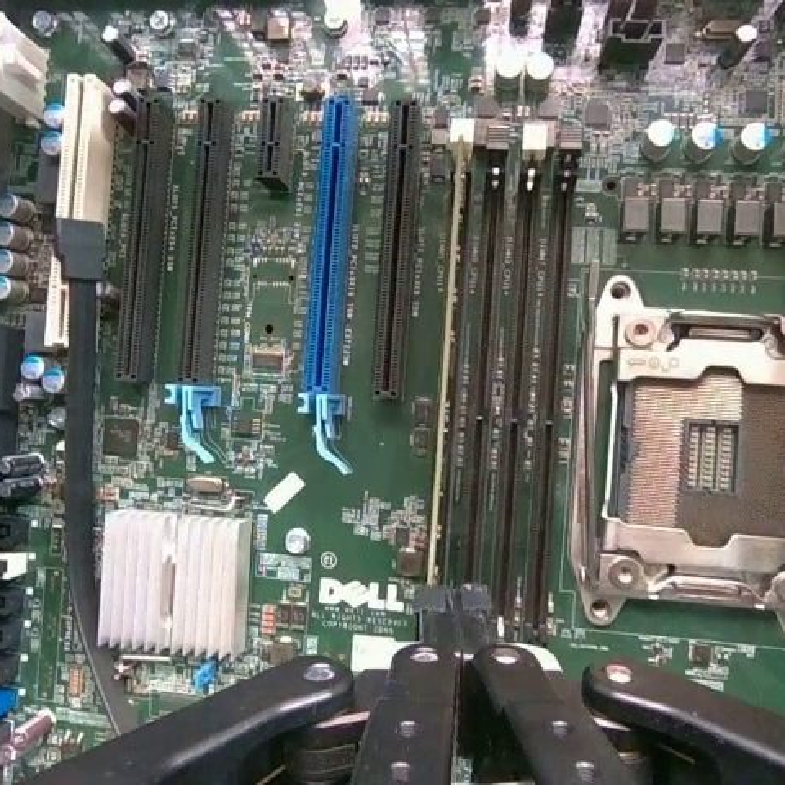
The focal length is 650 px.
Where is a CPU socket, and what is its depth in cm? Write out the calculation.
Pixel: (713, 424)
Endpoints: (707, 603), (722, 313)
Size in pixels = √((722 − 707)² + (603 − 313)²) = 290 px
True size ≈ 8.3 cm
Depth = focal length × true size ÷ size in pixels = 650 × 8.3 ÷ 290 = 18.6 cm
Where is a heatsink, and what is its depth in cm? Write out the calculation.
Pixel: (175, 571)
Endpoints: (102, 579), (248, 588)
Size in pixels = √((248 − 102)² + (588 − 579)²) = 146 px
True size ≈ 4.5 cm
Depth = focal length × true size ÷ size in pixels = 650 × 4.5 ÷ 146 = 20.0 cm
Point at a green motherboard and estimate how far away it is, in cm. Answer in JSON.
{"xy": [440, 473], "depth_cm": 19.3}
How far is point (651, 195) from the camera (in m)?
0.19
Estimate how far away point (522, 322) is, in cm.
19.3
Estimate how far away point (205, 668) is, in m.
0.20
